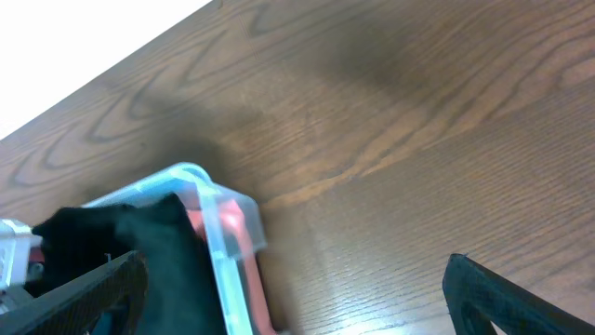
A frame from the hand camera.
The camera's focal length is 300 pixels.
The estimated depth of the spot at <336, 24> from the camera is 15.5 inches.
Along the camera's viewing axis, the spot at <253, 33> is 17.1 inches out.
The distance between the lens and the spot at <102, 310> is 2.9 inches.
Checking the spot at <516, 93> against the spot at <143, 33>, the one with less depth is the spot at <516, 93>.
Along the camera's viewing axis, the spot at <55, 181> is 20.5 inches out.
